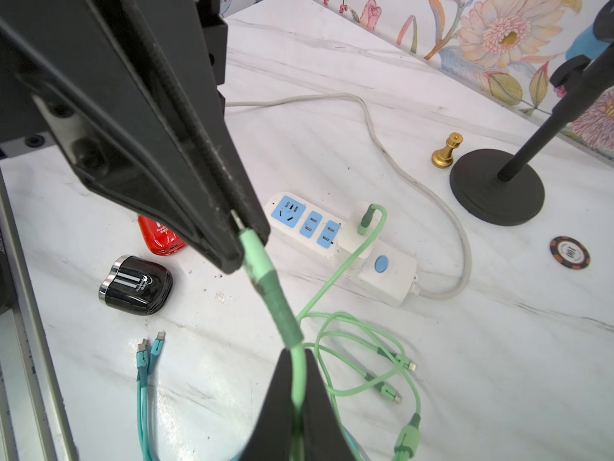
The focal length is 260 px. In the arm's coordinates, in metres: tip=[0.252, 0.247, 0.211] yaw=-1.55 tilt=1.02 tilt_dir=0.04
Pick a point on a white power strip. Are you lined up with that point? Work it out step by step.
White power strip: at (382, 271)
Where the gripper would land if lowered straight down: (303, 384)
Error right in the picture: about 0.088 m
Error up in the picture: about 0.099 m
Picture right, in the arm's axes = (cos(yaw), sin(yaw)) = (cos(-1.55), sin(-1.55)) = (0.021, -1.000)
Picture up, in the arm's axes = (-sin(yaw), cos(yaw)) = (1.000, 0.021)
Move = error right * picture right + error up * picture up = 0.088 * (0.021, -1.000) + 0.099 * (1.000, 0.021) = (0.101, -0.086) m
Goal = tip + move = (0.252, 0.247) + (0.101, -0.086) = (0.353, 0.161) m
Length of the move = sqrt(0.101^2 + (-0.086)^2) = 0.133 m
Lined up (within 0.02 m)? 0.133 >= 0.02, so no
